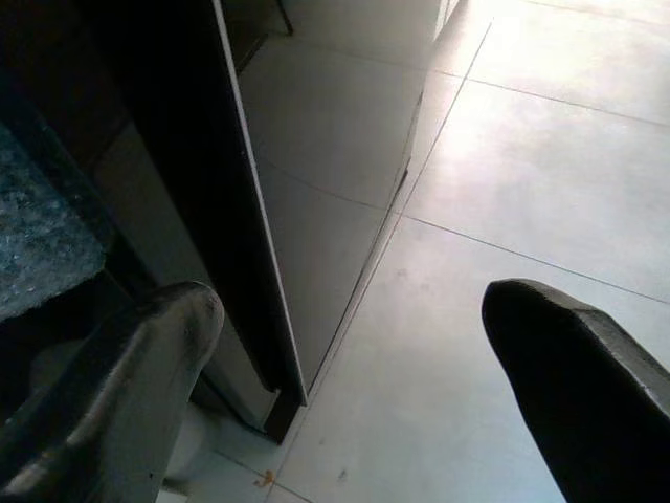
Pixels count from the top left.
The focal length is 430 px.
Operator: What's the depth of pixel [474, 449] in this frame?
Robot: 66 cm
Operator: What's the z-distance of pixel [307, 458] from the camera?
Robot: 66 cm
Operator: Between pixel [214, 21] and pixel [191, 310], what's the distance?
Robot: 9 cm
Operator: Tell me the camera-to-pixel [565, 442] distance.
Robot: 8 cm
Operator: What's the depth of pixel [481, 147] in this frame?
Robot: 101 cm
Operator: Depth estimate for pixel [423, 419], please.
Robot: 68 cm
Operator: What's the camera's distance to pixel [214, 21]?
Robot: 13 cm
